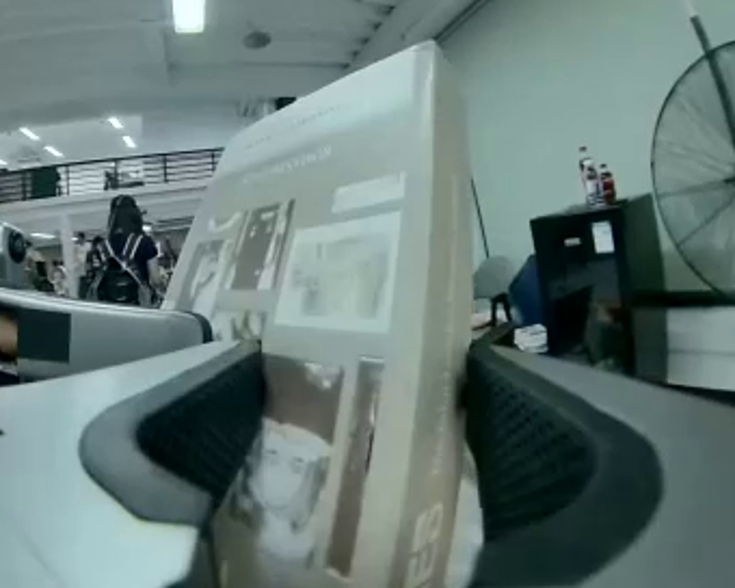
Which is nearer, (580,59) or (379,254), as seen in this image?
(379,254)

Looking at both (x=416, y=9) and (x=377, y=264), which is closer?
(x=377, y=264)

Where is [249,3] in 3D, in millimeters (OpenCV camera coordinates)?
(-822, -1901, 1512)

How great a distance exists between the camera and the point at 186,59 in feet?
6.525

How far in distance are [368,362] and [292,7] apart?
2.607 m

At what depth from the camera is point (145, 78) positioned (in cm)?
196.0

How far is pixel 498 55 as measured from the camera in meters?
1.636

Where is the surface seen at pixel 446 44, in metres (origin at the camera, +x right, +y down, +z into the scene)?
(0.642, -1.866, 1.947)

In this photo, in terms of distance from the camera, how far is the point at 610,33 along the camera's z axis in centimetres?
103.7

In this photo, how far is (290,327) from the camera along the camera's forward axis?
0.358ft

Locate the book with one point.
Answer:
(333,249)

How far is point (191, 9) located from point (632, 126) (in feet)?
7.941

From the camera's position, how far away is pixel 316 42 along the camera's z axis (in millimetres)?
2179

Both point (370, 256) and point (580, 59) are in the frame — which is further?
point (580, 59)

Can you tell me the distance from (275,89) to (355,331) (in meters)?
3.203

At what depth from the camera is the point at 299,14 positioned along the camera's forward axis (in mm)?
1749

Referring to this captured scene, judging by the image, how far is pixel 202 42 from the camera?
181.4 cm

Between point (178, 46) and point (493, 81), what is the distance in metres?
2.431
